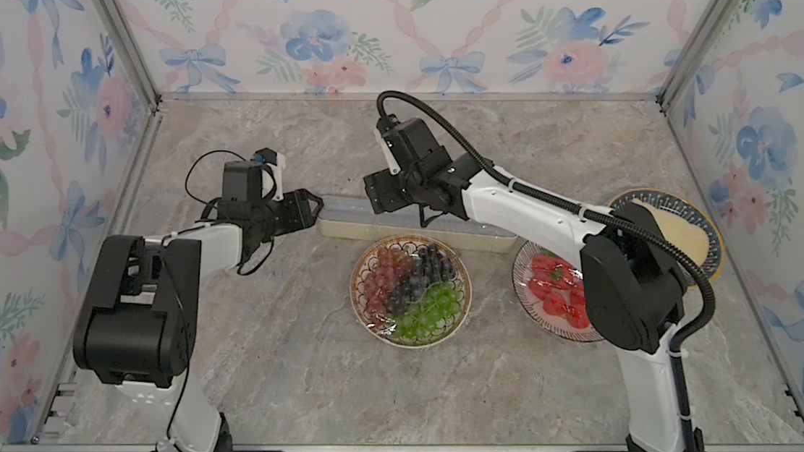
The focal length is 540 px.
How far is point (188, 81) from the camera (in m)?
1.25
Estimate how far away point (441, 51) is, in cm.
118.7
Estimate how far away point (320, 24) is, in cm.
112.9
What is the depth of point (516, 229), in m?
0.64
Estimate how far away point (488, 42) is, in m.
1.16
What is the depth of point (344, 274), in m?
0.97
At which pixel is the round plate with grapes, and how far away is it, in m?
(412, 276), 0.896 m
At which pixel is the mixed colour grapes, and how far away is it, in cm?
(397, 278), 92.6 cm
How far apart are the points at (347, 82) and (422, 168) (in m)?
0.56
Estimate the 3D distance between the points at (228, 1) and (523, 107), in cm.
67.6
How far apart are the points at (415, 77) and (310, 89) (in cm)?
24.7
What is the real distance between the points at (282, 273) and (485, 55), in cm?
63.5
